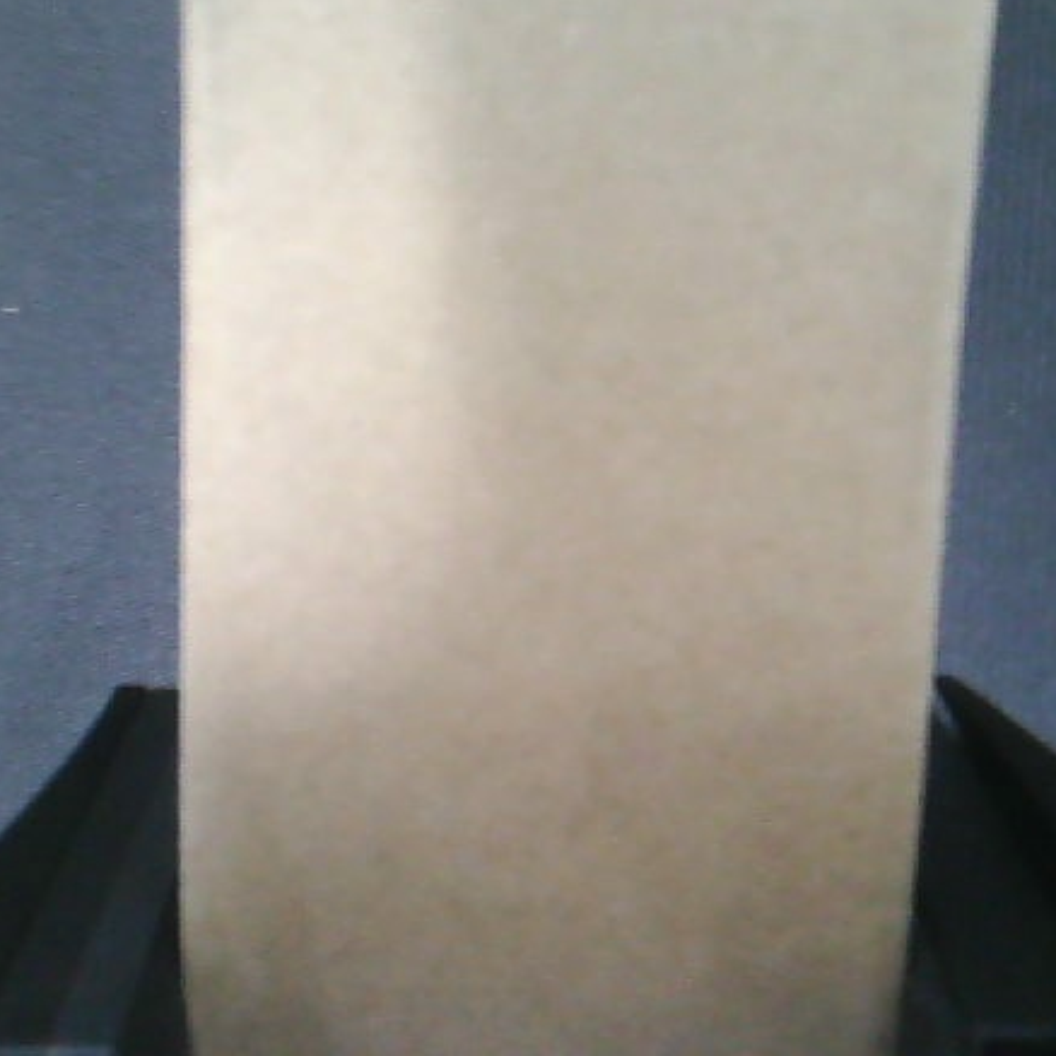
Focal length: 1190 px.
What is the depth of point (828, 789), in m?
0.077
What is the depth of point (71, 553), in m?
0.250
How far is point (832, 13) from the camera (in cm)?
7.1
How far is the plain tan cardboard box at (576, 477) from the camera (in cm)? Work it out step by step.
Real size ≈ 4.8 cm
Endpoints: (187, 476), (942, 478)
Apparent size = √((942 − 187)² + (478 − 476)²) = 755 px
Distance = focal length × real size ÷ apparent size = 1190 × 4.8 ÷ 755 = 7.6 cm
